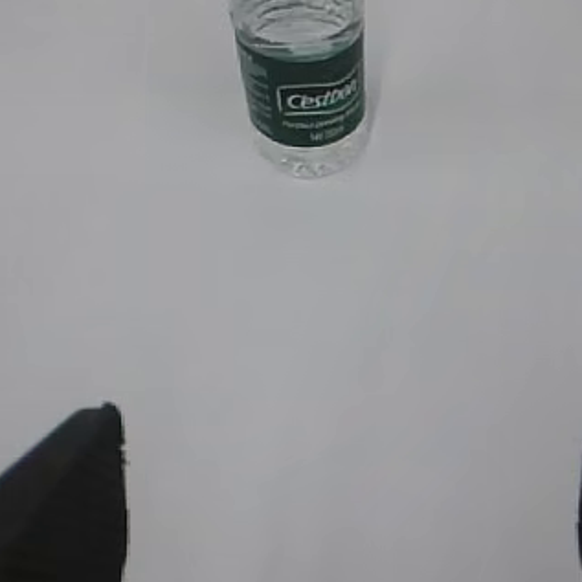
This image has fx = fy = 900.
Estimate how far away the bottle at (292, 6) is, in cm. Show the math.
Physical size ≈ 5.9 cm
Opposite edges: (228, 10), (364, 3)
Size in the image = √((364 - 228)² + (10 - 3)²) = 136 px
Depth = focal length · physical size / size in the image = 900 · 5.9 / 136 = 39.0 cm
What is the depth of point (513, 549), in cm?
33.5
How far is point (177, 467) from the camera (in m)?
0.360
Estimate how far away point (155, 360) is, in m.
0.390
